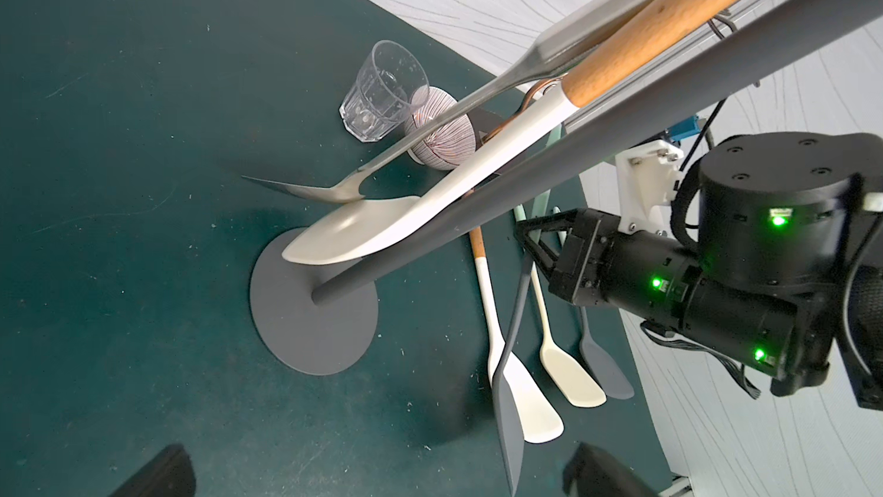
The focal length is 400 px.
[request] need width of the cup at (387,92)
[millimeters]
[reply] 72 millimeters
